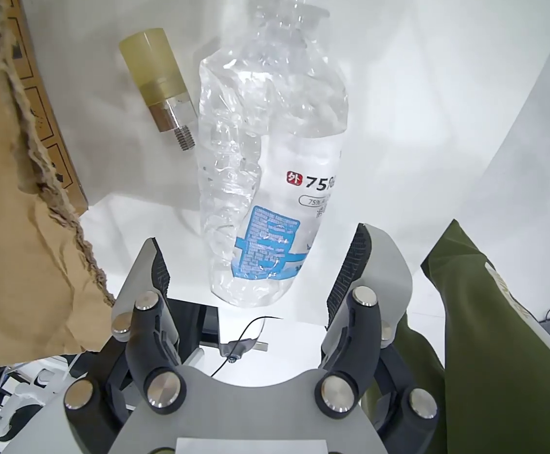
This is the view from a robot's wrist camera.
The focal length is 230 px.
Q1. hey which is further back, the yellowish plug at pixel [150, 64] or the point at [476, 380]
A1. The point at [476, 380]

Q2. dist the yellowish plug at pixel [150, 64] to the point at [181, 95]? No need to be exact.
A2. Roughly 21 millimeters

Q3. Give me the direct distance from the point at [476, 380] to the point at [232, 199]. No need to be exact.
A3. Roughly 498 millimeters

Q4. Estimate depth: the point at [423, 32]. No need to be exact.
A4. Roughly 110 millimeters

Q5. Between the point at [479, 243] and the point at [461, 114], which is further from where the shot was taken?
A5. The point at [479, 243]

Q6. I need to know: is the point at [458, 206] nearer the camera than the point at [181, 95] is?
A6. No

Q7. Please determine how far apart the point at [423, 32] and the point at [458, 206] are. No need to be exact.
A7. Roughly 108 millimeters

